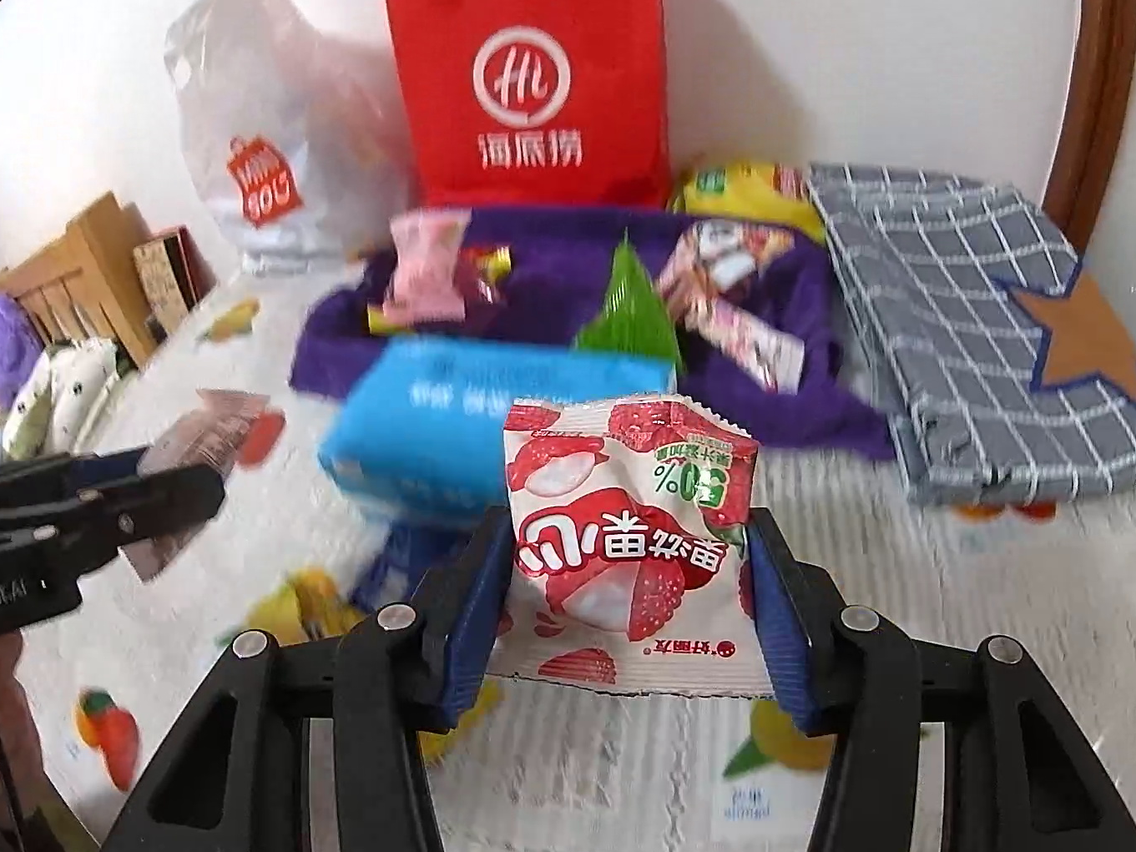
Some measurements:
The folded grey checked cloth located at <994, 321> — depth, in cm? 30.6 cm
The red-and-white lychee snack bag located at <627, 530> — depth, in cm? 9.8 cm
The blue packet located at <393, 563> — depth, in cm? 20.3 cm
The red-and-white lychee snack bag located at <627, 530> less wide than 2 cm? no
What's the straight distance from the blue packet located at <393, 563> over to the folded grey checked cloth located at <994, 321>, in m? 0.407 m
